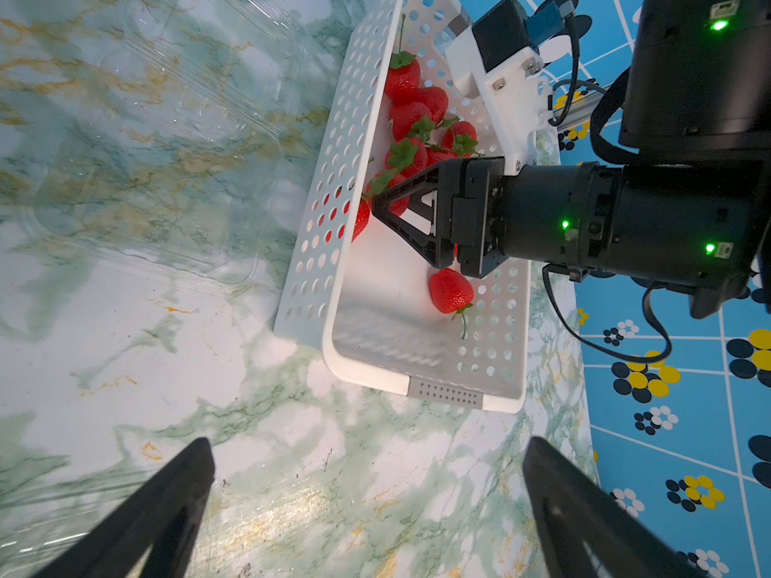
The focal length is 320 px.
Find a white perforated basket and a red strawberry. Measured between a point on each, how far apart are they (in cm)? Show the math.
White perforated basket: at (358, 309), depth ≈ 27.6 cm
Red strawberry: at (412, 123), depth ≈ 30.0 cm
Offset in the image plane ≈ 16.6 cm
Depth offset = 30.0 - 27.6 = 2.4 cm
Distance = √(offset in the image plane² + depth offset²) = √(16.6² + 2.4²) = 16.8 cm
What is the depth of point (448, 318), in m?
0.34
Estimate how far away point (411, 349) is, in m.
0.31
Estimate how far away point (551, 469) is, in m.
0.08
